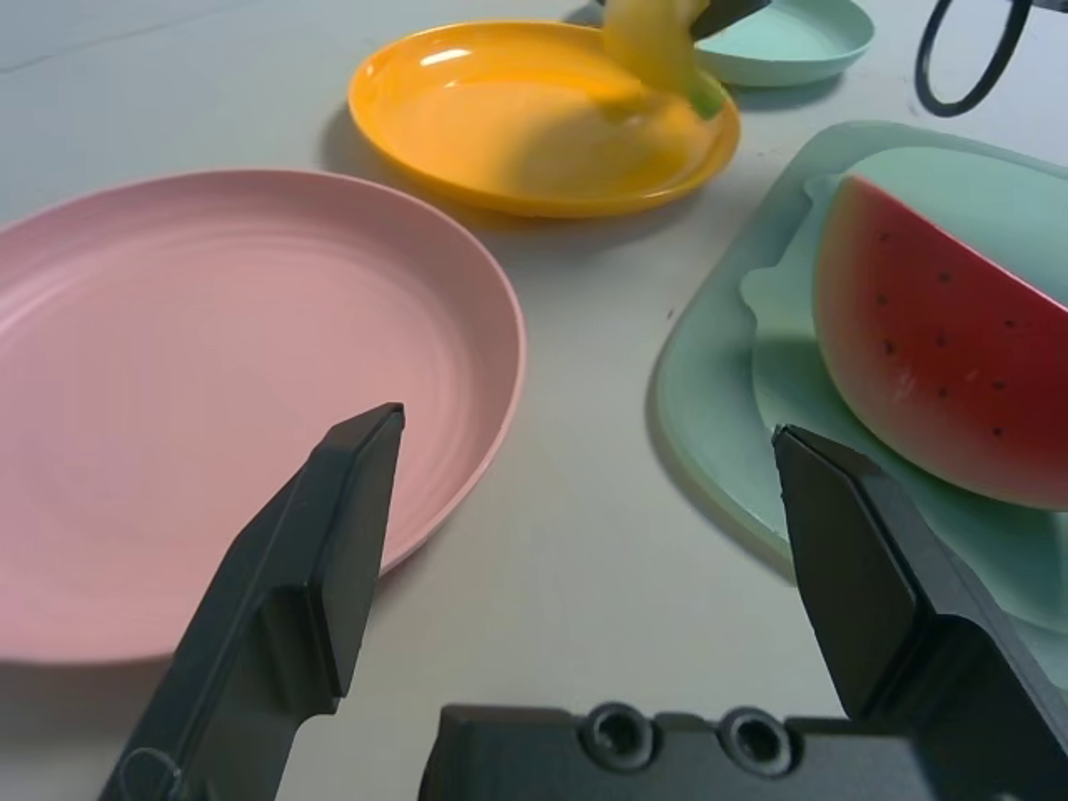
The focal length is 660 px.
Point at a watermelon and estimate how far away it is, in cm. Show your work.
Position in the image: (943, 349)
Edge pixels: (890, 446), (1003, 268)
Span in the image = √((1003 − 890)² + (446 − 268)²) = 211 px
Physical span ≈ 6.2 cm
Distance = focal length × physical span ÷ span in the image = 660 × 6.2 ÷ 211 = 19.4 cm
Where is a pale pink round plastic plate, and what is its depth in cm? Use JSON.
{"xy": [194, 321], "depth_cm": 24.4}
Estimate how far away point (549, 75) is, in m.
0.393
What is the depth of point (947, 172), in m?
0.363
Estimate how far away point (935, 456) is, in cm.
20.6
